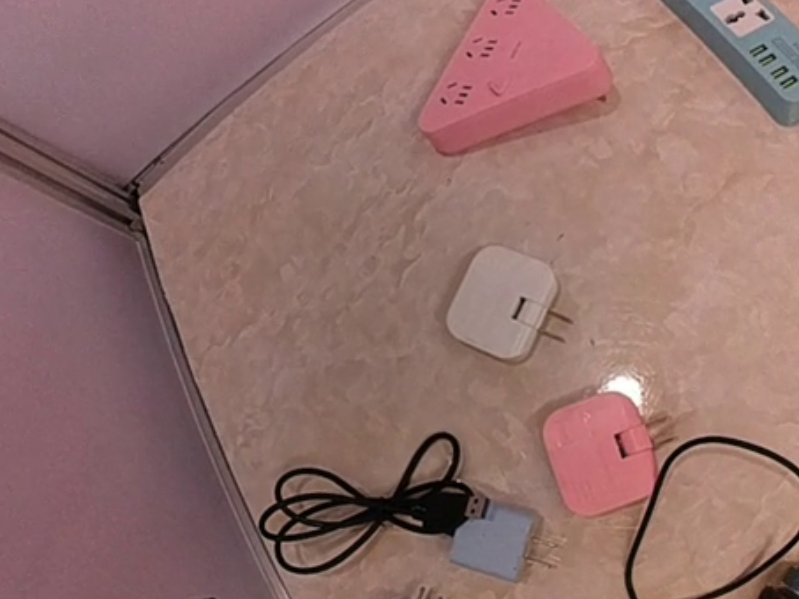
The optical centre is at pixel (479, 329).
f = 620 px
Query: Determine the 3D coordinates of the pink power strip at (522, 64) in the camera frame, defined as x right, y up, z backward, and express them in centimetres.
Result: [2.9, 17.7, -39.1]
